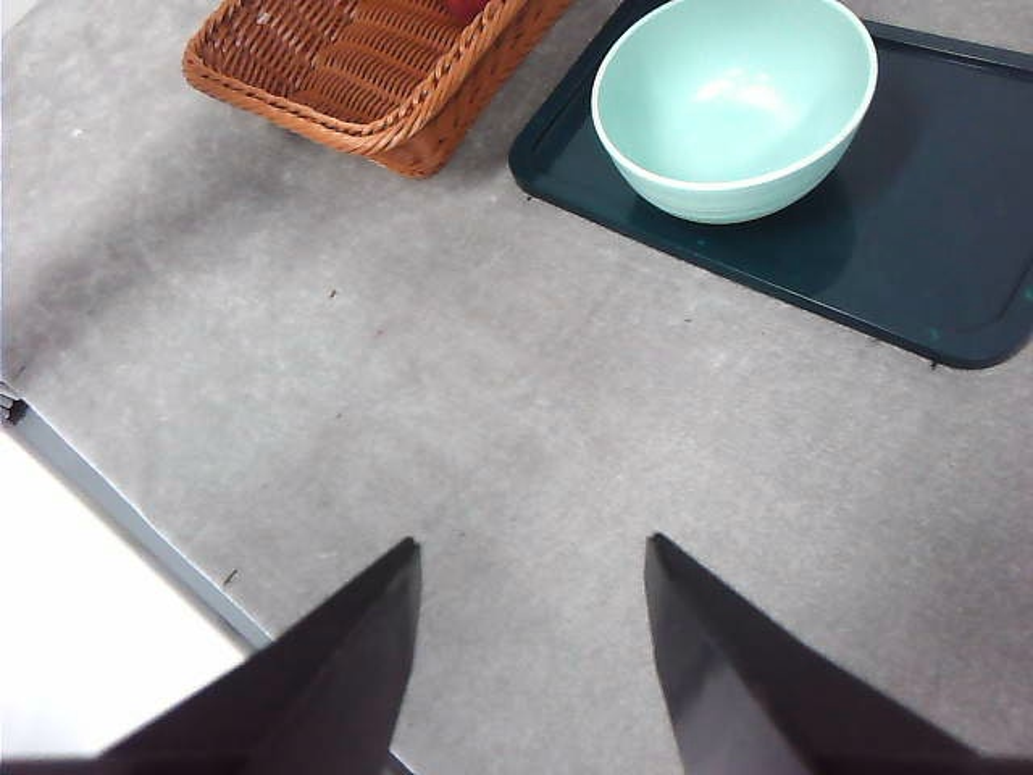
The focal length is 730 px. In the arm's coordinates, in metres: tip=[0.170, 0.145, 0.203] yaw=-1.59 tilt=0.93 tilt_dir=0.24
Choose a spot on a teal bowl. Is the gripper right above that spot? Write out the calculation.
Teal bowl: pixel (730, 104)
Where the gripper would land: (682, 691)
Gap right in the picture ≈ 0.053 m
Gap up in the picture ≈ 0.272 m
Picture right, in the arm's axes = (cos(yaw), sin(yaw)) = (cos(-1.59), sin(-1.59)) = (-0.019, -1.000)
Picture up, in the arm's axes = (-sin(yaw), cos(yaw)) = (1.000, -0.019)
Move = gap right × picture right + gap up × picture up = 0.053 × (-0.019, -1.000) + 0.272 × (1.000, -0.019) = (0.271, -0.058) m
Target = tip + move = (0.170, 0.145) + (0.271, -0.058) = (0.441, 0.087) m
Distance to move = √(0.271² + (-0.058)²) = 0.277 m
Lined up (within 0.02 m)? 0.277 ≥ 0.02, so no
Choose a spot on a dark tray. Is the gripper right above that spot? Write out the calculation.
Dark tray: pixel (909, 249)
Where the gripper would land: (682, 691)
Gap right in the picture ≈ 0.117 m
Gap up in the picture ≈ 0.176 m
Picture right, in the arm's axes = (cos(yaw), sin(yaw)) = (cos(-1.59), sin(-1.59)) = (-0.019, -1.000)
Picture up, in the arm's axes = (-sin(yaw), cos(yaw)) = (1.000, -0.019)
Move = gap right × picture right + gap up × picture up = 0.117 × (-0.019, -1.000) + 0.176 × (1.000, -0.019) = (0.174, -0.120) m
Target = tip + move = (0.170, 0.145) + (0.174, -0.120) = (0.344, 0.025) m
Distance to move = √(0.174² + (-0.120)²) = 0.211 m
Lined up (within 0.02 m)? 0.211 ≥ 0.02, so no
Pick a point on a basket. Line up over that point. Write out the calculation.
Basket: pixel (384, 81)
Where the gripper would land: (682, 691)
Gap right in the picture ≈ -0.147 m
Gap up in the picture ≈ 0.355 m
Picture right, in the arm's axes = (cos(yaw), sin(yaw)) = (cos(-1.59), sin(-1.59)) = (-0.019, -1.000)
Picture up, in the arm's axes = (-sin(yaw), cos(yaw)) = (1.000, -0.019)
Move = gap right × picture right + gap up × picture up = -0.147 × (-0.019, -1.000) + 0.355 × (1.000, -0.019) = (0.358, 0.140) m
Target = tip + move = (0.170, 0.145) + (0.358, 0.140) = (0.528, 0.285) m
Distance to move = √(0.358² + 0.140²) = 0.384 m
Lined up before the move (within 0.02 m)? 0.384 ≥ 0.02, so no
